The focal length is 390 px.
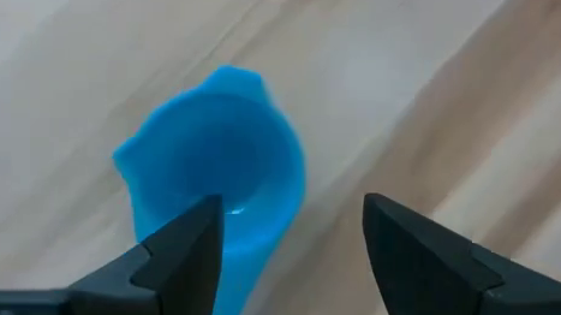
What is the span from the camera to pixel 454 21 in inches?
7.21

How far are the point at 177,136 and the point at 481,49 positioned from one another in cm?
14.7

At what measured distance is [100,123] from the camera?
0.520 ft

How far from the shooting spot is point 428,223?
8.9 centimetres

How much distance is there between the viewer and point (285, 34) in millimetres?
170

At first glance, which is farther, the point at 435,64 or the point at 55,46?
the point at 435,64

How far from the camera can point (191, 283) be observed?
72 mm

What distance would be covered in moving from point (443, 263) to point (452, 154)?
12.7 cm

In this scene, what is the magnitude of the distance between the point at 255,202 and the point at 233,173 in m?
0.014

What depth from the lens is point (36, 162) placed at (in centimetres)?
15.5

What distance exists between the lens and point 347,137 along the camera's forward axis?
0.577 ft

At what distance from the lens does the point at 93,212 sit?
0.159 m

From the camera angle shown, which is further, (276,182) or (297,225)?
(297,225)

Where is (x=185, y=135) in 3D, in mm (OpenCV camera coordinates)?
(-34, -8, 139)

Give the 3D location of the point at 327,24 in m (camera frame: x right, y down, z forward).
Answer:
(0.021, -0.060, 0.173)

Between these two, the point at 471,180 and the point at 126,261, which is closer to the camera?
the point at 126,261

